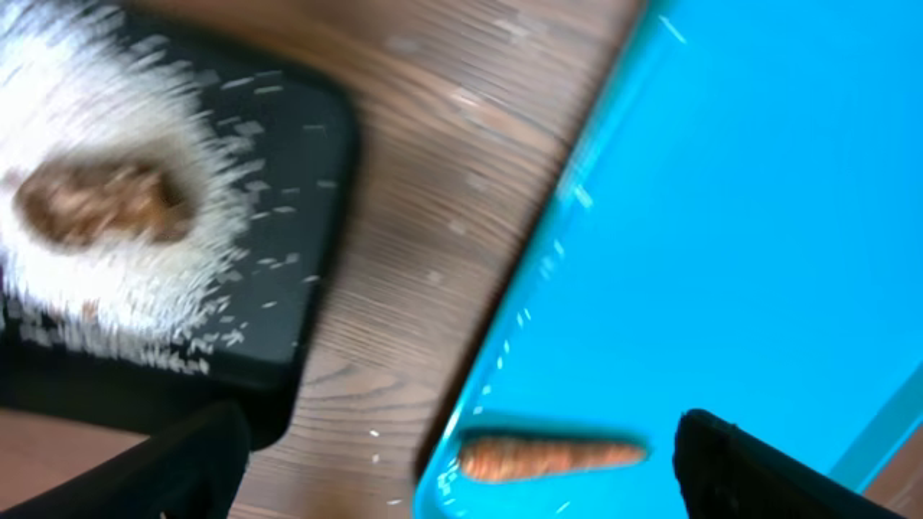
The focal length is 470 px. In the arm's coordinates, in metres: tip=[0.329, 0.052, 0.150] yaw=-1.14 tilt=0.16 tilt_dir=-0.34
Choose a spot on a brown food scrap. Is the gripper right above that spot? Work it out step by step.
Brown food scrap: pixel (498, 460)
Going straight down, the gripper lands at: (427, 225)
Offset right in the image ≈ 0.039 m
Offset up in the image ≈ -0.133 m
Image right, in the arm's axes = (cos(yaw), sin(yaw)) = (cos(-1.14), sin(-1.14)) = (0.418, -0.909)
Image up, in the arm's axes = (-sin(yaw), cos(yaw)) = (0.909, 0.418)
Move = offset right × image right + offset up × image up = 0.039 × (0.418, -0.909) + (-0.133) × (0.909, 0.418) = (-0.105, -0.091) m
New position = tip + move = (0.329, 0.052) + (-0.105, -0.091) = (0.224, -0.039) m
Length of the move = √((-0.105)² + (-0.091)²) = 0.139 m
Lined up (within 0.02 m)? 0.139 ≥ 0.02, so no
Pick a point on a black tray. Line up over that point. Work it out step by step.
Black tray: pixel (113, 394)
Going straight down, the gripper lands at: (427, 225)
Offset right in the image ≈ -0.172 m
Offset up in the image ≈ -0.092 m
Image right, in the arm's axes = (cos(yaw), sin(yaw)) = (cos(-1.14), sin(-1.14)) = (0.418, -0.909)
Image up, in the arm's axes = (-sin(yaw), cos(yaw)) = (0.909, 0.418)
Move = offset right × image right + offset up × image up = -0.172 × (0.418, -0.909) + (-0.092) × (0.909, 0.418) = (-0.156, 0.118) m
New position = tip + move = (0.329, 0.052) + (-0.156, 0.118) = (0.173, 0.170) m
Length of the move = √((-0.156)² + 0.118²) = 0.196 m
Lined up to begin with (within 0.02 m)? 0.196 ≥ 0.02, so no
